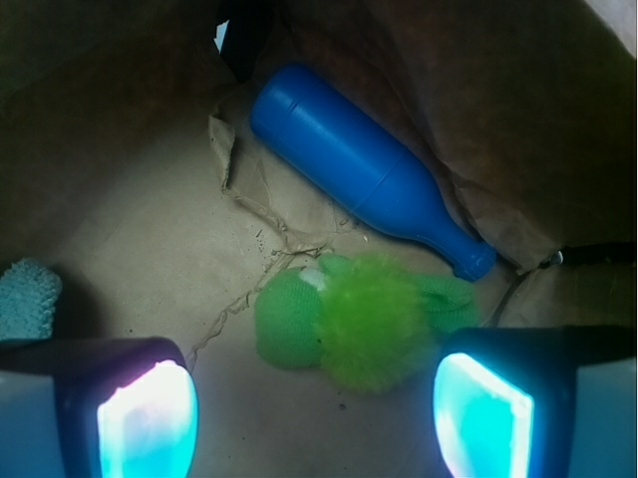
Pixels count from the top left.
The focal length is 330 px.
- Identify the one closer to the camera: pixel column 599, row 284 or pixel column 83, row 296.
= pixel column 599, row 284
- Identify the one closer to the camera: pixel column 101, row 193 or pixel column 379, row 44.
= pixel column 379, row 44
- Pixel column 399, row 153 is how far from pixel column 599, row 284? Measure in m. Digits only.
= 0.092
